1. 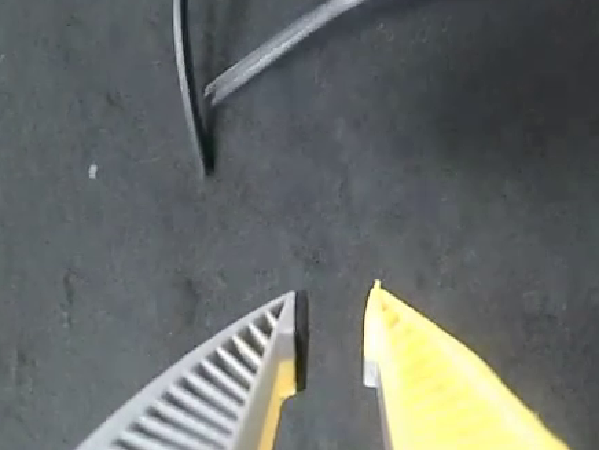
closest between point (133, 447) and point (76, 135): point (133, 447)
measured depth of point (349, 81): 0.17 m
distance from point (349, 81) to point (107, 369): 0.13 m
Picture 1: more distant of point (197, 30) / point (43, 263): point (43, 263)
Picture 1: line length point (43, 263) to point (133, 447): 0.14 m
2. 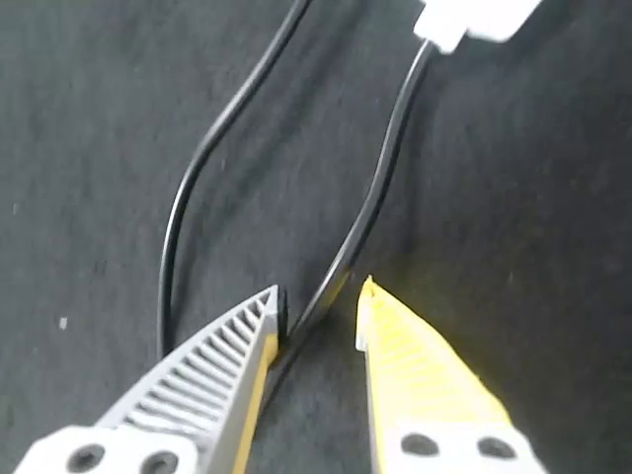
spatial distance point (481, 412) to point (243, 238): 0.08 m
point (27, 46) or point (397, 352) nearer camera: point (397, 352)
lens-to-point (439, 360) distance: 0.10 m
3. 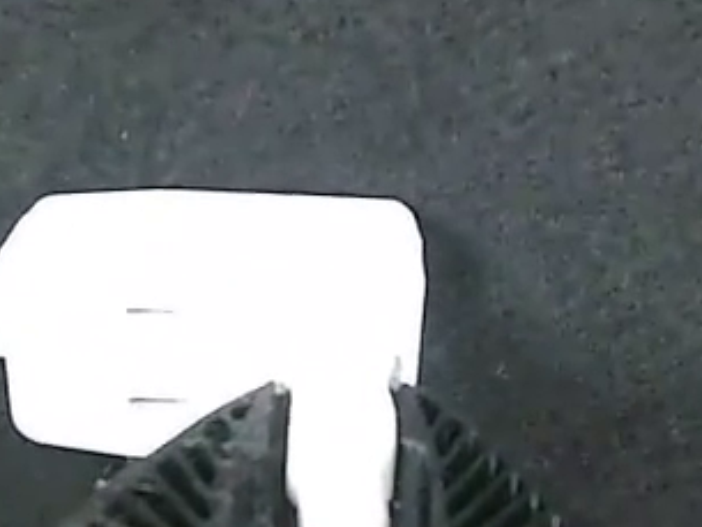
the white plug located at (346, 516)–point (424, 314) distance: 0.03 m
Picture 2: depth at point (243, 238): 0.14 m
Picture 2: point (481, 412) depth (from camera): 0.08 m
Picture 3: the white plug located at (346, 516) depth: 0.11 m
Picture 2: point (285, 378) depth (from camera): 0.13 m
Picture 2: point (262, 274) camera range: 0.14 m
